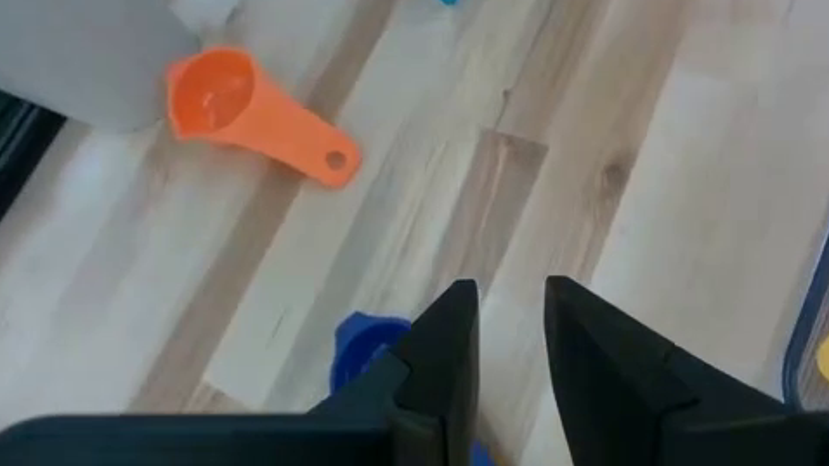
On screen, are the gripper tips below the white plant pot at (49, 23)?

Yes.

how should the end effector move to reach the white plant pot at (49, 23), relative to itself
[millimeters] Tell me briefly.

234 millimetres left, 45 millimetres up and 222 millimetres forward in the hand's frame.

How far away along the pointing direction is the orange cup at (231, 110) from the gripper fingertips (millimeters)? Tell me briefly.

Close to 264 millimetres.

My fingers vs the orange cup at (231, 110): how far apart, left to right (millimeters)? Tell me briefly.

Approximately 158 millimetres left.

